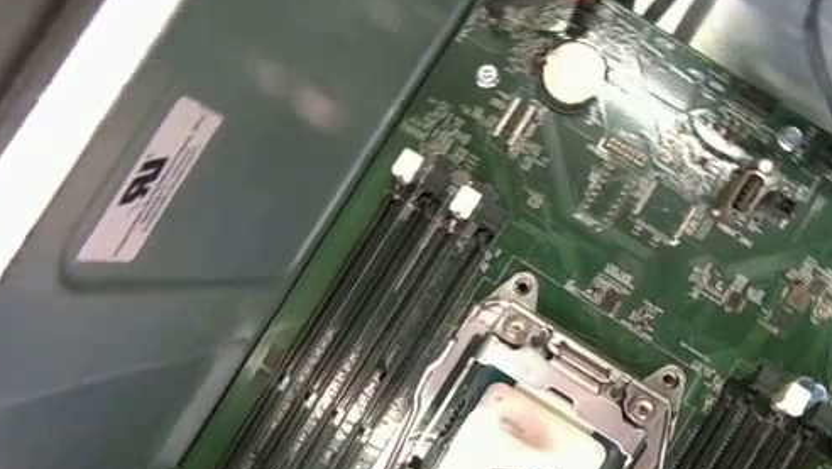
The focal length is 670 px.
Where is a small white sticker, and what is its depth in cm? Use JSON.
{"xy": [164, 166], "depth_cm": 10.9}
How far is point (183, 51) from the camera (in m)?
0.10
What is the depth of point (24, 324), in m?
0.10
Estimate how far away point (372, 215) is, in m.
0.21
